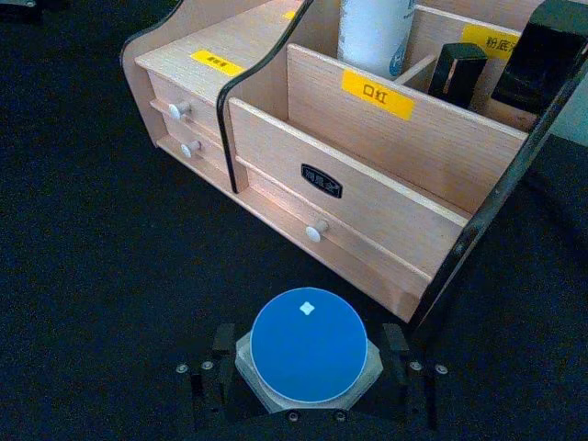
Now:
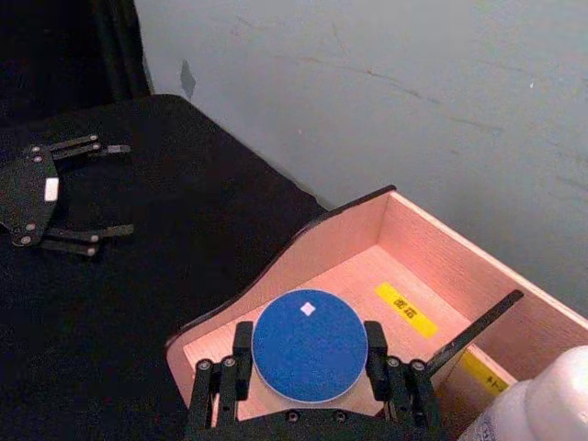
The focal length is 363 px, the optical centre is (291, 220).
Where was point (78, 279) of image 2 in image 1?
[26, 97]
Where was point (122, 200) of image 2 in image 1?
[47, 44]
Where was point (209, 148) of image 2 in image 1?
out of view
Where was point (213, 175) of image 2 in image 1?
[133, 17]
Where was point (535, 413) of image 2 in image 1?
out of view
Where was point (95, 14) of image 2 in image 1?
out of view
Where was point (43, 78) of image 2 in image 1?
out of view
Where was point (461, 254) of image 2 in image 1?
out of view
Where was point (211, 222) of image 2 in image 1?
hidden
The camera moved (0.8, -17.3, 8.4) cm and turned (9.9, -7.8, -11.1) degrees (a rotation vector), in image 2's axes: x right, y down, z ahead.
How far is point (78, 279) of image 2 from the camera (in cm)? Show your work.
Same point in image 1: (26, 97)
Lens distortion: small
With the camera's turn undone = (26, 97) rotated by (-9.9, 7.8, 11.1) degrees = (124, 132)
Disparity in y = 132 - 279 = -147 px
Pixels from centre = 132 - 220 = -88 px
Depth = (focal length * move down - pixels from centre * move ahead) / disparity = (363 * (-17.3) - (-88) * 8.4) / (-147) = (-6279.9 - (-739.2)) / (-147) = -5540.7 / (-147) = 37.7 cm
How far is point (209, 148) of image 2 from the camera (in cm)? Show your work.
Same point in image 1: out of view, so can't triangulate
Depth ~ 57.8 cm
